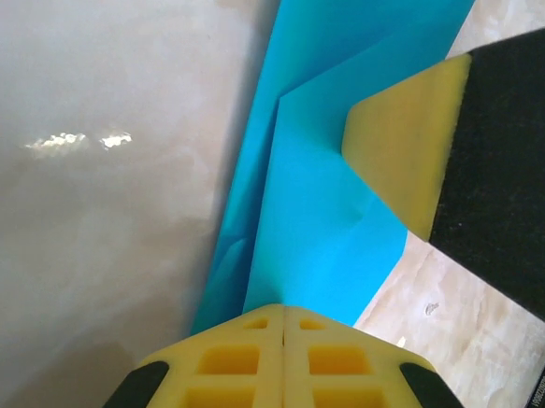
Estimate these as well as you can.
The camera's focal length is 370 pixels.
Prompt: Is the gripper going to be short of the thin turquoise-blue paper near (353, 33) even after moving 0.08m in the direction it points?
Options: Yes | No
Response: No

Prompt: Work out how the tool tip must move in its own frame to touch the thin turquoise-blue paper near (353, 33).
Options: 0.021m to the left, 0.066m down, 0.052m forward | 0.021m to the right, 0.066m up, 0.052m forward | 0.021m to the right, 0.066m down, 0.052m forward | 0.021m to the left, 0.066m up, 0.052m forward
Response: 0.021m to the right, 0.066m up, 0.052m forward

